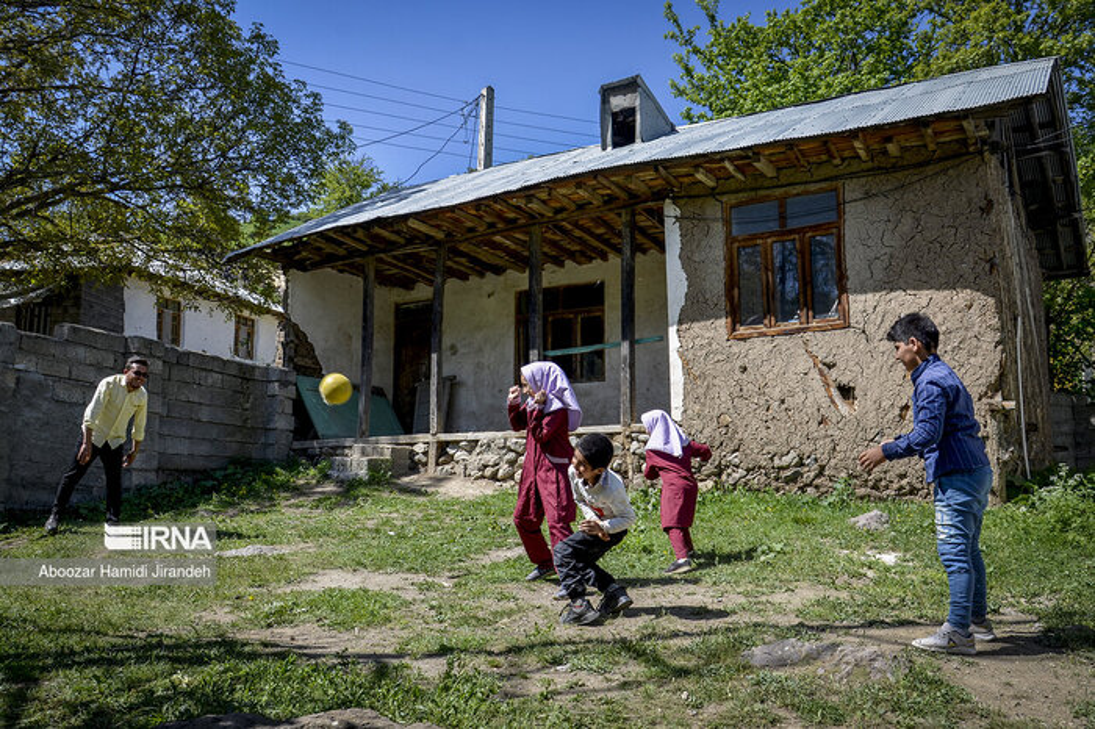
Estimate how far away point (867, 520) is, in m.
7.105
